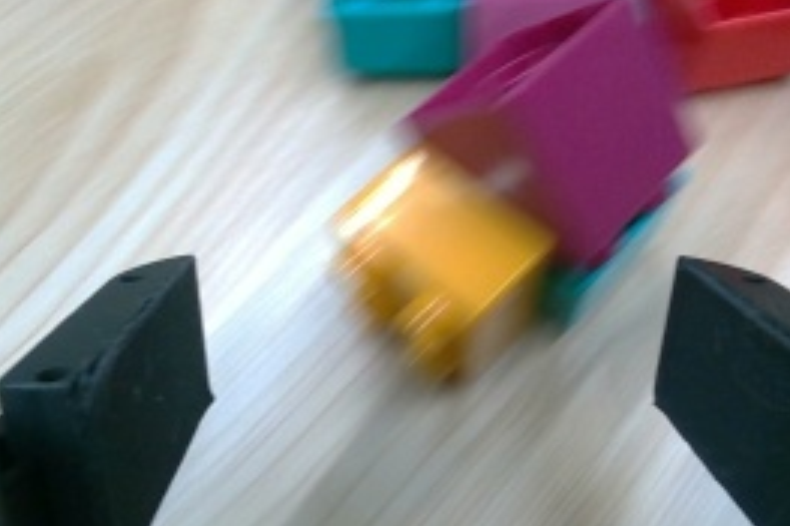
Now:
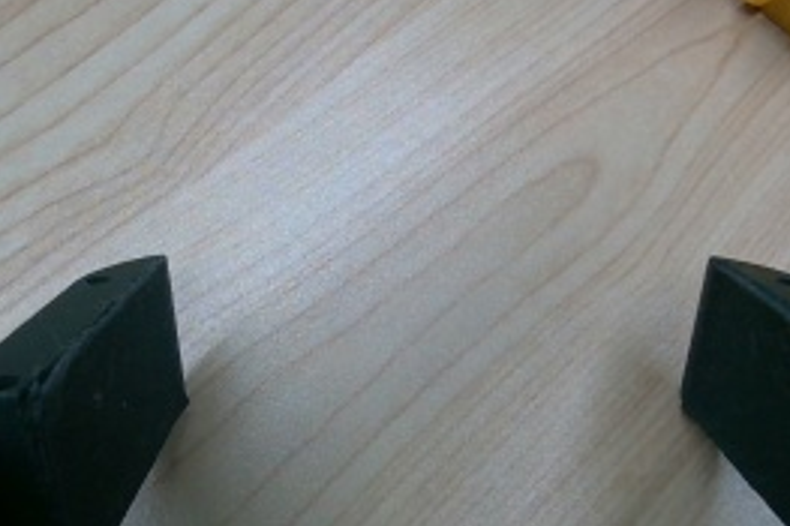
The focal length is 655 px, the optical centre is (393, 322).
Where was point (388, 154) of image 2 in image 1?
[309, 329]
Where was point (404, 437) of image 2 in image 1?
out of view
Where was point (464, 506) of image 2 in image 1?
out of view
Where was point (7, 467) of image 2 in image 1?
on the gripper
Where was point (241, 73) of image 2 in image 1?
hidden
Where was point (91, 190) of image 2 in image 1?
hidden
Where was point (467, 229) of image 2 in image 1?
[379, 391]
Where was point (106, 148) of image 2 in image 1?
hidden
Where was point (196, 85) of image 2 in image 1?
hidden
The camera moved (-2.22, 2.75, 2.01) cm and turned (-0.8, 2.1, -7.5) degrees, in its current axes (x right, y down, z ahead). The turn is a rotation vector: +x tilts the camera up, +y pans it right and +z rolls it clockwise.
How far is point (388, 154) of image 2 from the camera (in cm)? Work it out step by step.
Match in image 1: (309, 329)
Lens distortion: small
Without the rotation = (309, 329) rotated by (0.8, -2.1, 7.5) degrees = (285, 307)
Shift in y = 307 - 154 = 153 px
Pixels from centre = 307 - 322 = -15 px
Depth = (focal length * move down - pixels from centre * move ahead) / shift = (655 * 2.75 - (-15) * 2.01) / 153 = (1801.25 - (-30.15)) / 153 = 1831.4 / 153 = 12.0 cm
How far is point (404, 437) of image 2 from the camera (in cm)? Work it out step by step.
Match in image 1: out of view, so can't triangulate
Depth: about 9.8 cm
